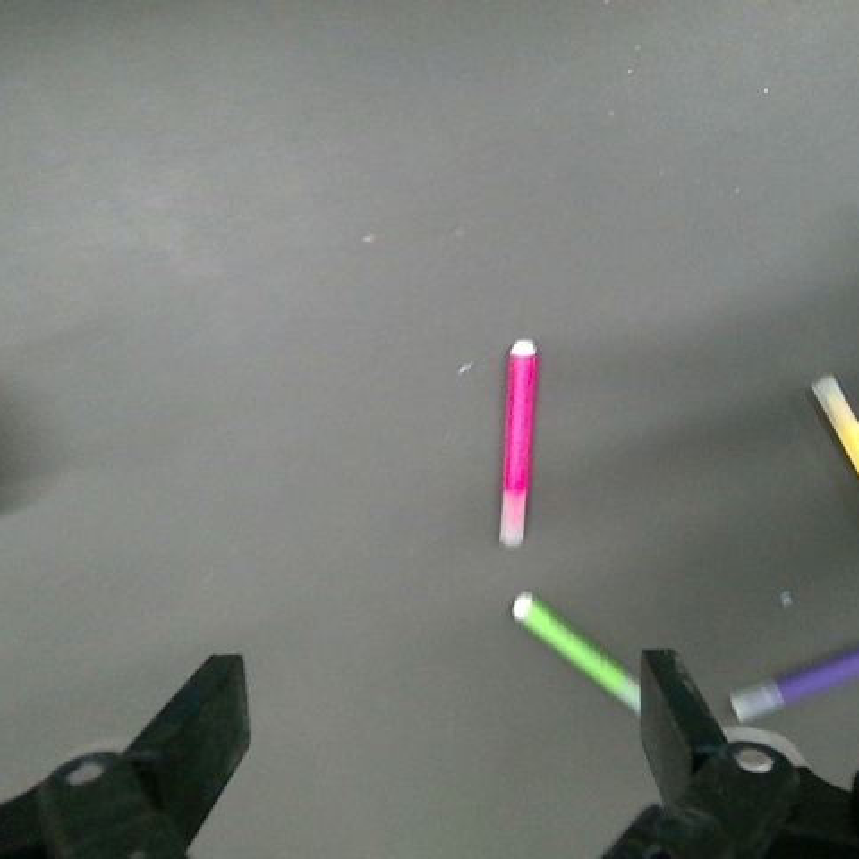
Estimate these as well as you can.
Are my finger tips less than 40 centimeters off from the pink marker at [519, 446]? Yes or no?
Yes.

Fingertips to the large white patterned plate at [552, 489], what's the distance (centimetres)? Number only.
Not in this picture.

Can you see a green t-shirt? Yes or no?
No.

